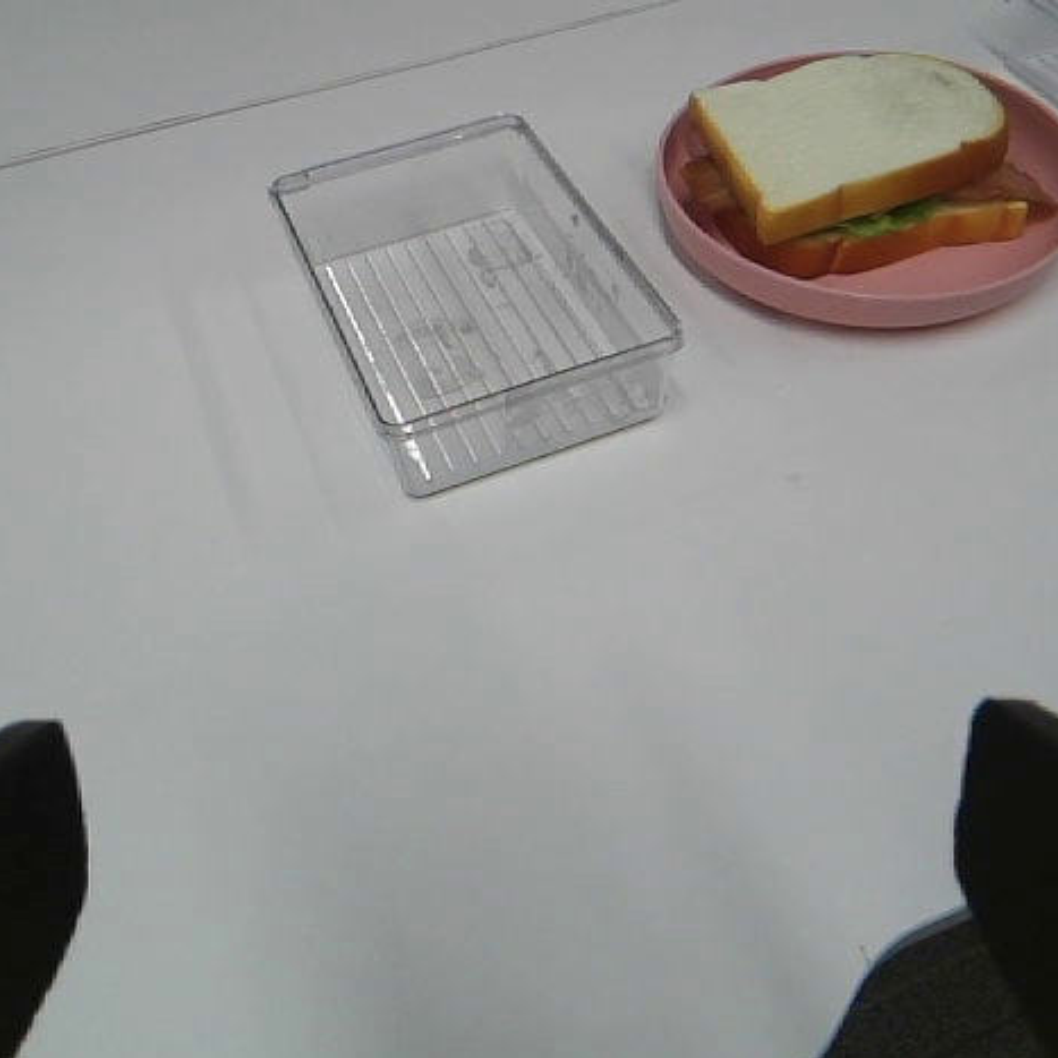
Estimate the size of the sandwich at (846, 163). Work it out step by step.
True size ~ 14.9 cm
Edges: (689, 197), (1006, 129)
Size in pixels = sqrt((1006 - 689)**2 + (197 - 129)**2) = 324 px
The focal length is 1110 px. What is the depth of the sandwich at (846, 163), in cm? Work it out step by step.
Depth = focal length * true size / size in pixels = 1110 * 14.9 / 324 = 51.0 cm
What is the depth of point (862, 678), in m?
0.405
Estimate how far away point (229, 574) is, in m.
0.451
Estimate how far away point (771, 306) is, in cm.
54.0
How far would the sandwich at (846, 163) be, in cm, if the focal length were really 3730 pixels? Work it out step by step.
Depth = focal length * true size / size in pixels = 3730 * 14.9 / 324 = 171.5 cm
